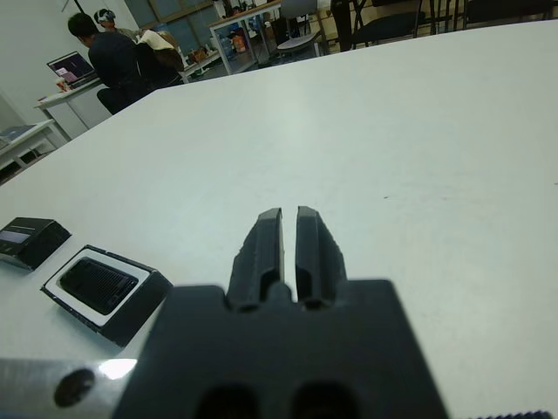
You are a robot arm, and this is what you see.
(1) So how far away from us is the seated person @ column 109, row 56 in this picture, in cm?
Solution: around 204.5 cm
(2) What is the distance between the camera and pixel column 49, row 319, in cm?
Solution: around 21.8 cm
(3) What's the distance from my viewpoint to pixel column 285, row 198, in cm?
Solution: around 24.1 cm
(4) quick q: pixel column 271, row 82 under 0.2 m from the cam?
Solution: nope
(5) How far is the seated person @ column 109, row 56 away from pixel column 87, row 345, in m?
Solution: around 2.680 m
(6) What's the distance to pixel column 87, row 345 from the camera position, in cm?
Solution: around 18.6 cm
